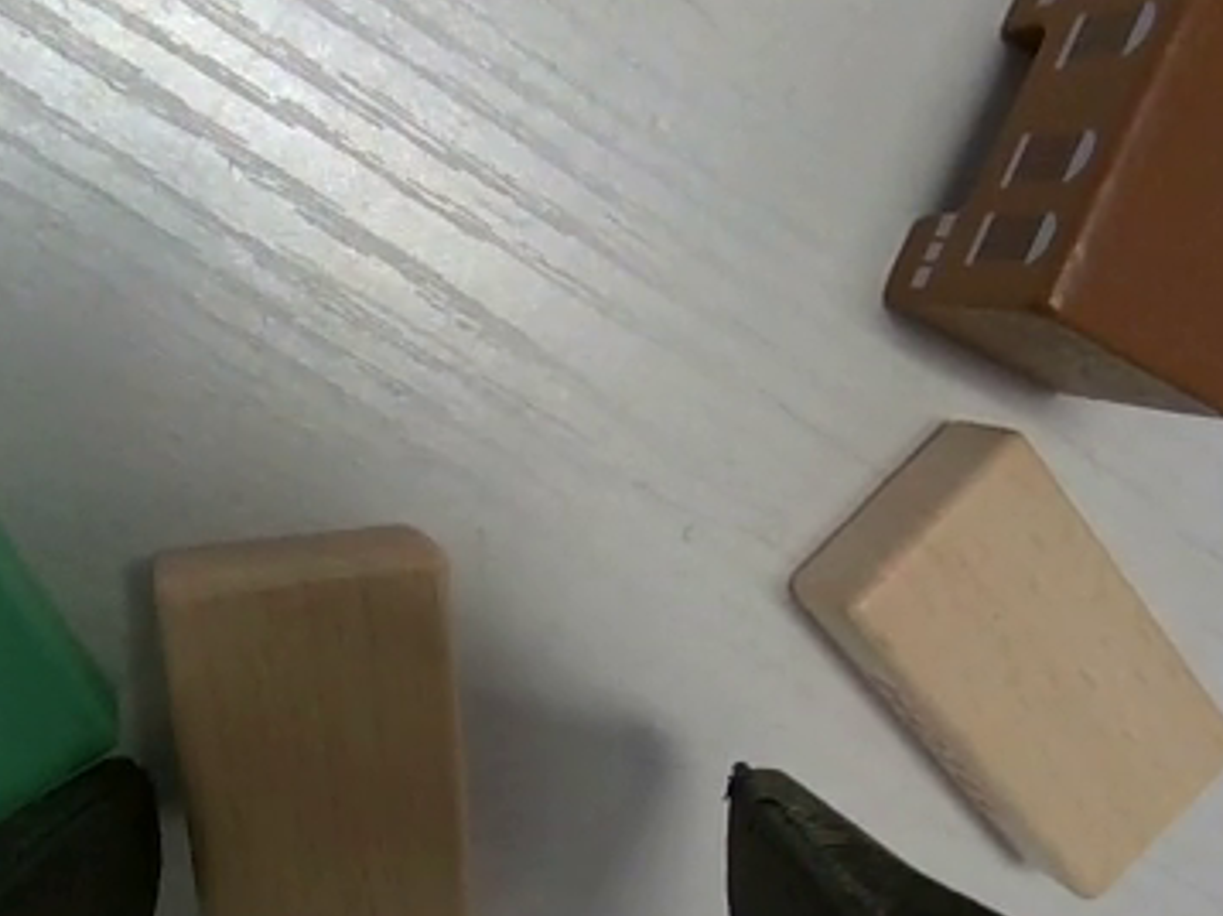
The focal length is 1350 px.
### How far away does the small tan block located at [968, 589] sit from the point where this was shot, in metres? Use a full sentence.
The small tan block located at [968, 589] has a depth from the camera of 0.157 metres.

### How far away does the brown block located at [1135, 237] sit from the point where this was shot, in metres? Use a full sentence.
The brown block located at [1135, 237] has a depth from the camera of 0.134 metres.

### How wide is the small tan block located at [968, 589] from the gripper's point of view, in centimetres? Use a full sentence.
For the small tan block located at [968, 589], the width is 3.1 centimetres.

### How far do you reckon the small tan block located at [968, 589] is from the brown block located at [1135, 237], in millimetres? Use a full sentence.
The Euclidean distance from the small tan block located at [968, 589] to the brown block located at [1135, 237] measures 42 millimetres.

